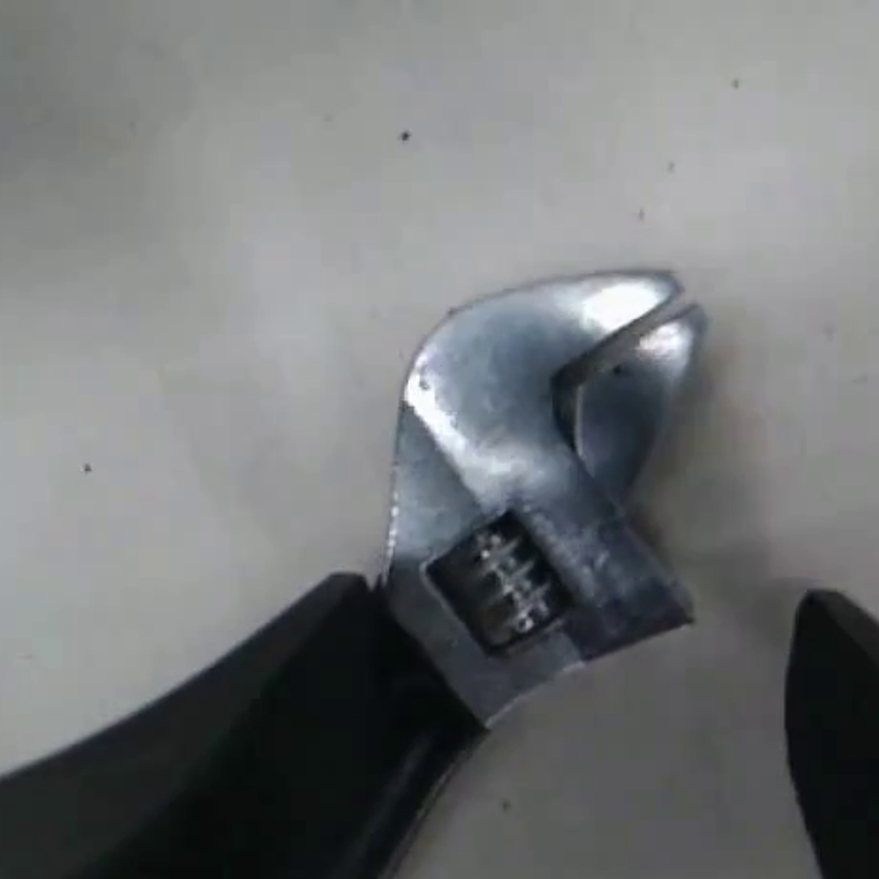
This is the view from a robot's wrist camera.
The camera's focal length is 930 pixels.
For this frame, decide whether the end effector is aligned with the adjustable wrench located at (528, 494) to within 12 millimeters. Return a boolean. False
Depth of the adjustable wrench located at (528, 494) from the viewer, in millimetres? 114 millimeters.
